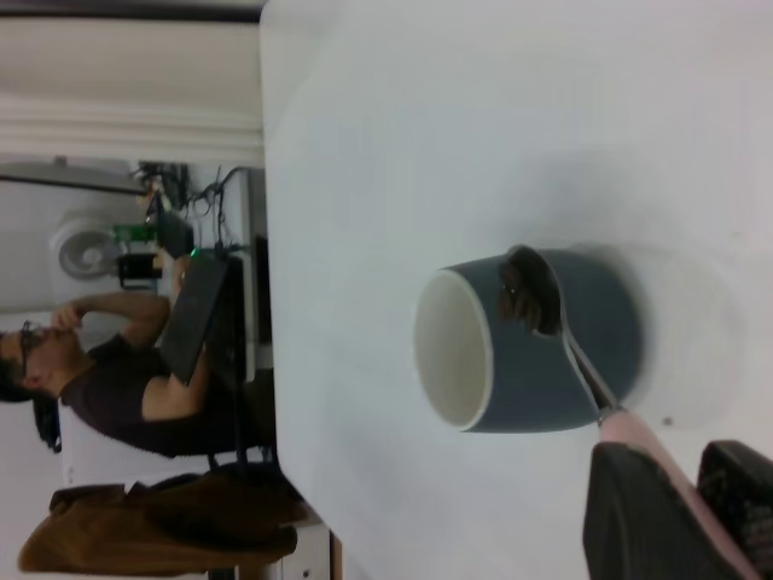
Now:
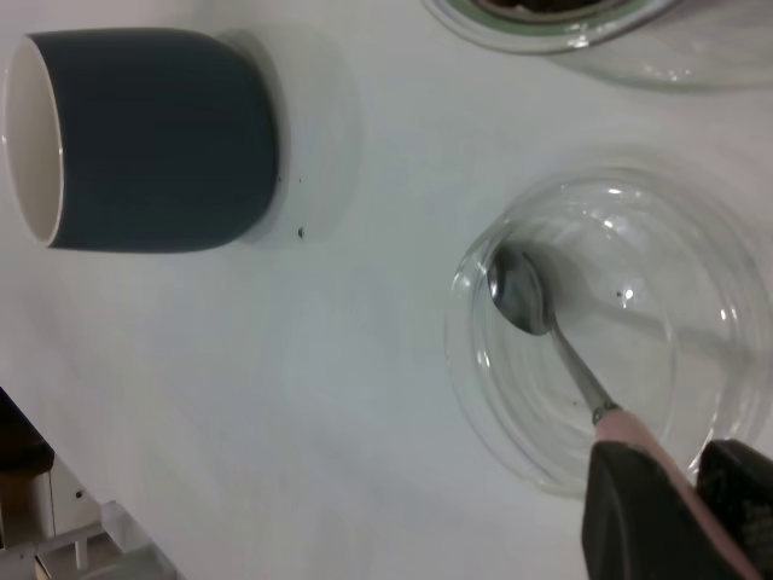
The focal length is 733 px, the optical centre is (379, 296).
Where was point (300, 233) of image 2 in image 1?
[667, 422]
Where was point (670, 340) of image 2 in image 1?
out of view
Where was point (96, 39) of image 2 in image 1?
[505, 270]
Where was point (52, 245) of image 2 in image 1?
[467, 430]
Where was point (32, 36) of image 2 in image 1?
[459, 272]
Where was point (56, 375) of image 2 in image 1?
[366, 496]
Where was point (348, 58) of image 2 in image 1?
[728, 284]
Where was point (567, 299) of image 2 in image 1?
out of view
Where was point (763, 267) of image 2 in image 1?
out of view
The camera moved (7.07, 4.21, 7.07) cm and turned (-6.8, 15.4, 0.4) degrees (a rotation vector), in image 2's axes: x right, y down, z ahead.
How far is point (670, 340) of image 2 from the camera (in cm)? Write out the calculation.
In image 1: out of view, so can't triangulate
Depth ≈ 18.9 cm
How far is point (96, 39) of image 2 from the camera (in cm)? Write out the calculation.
In image 1: (505, 270)
Lens distortion: small
Corrected for the turn = (505, 270) rotated by (6.8, -15.4, -0.4) degrees = (306, 182)
Disparity in x = 306 - 96 = 210 px
Pixels from centre = 306 - 379 = -73 px
Depth = (focal length · move right - pixels from centre · move ahead) / disparity = (733 · 7.07 - (-73) · 7.07) / 210 = (5182.31 - (-516.11)) / 210 = 5698.42 / 210 = 27.1 cm
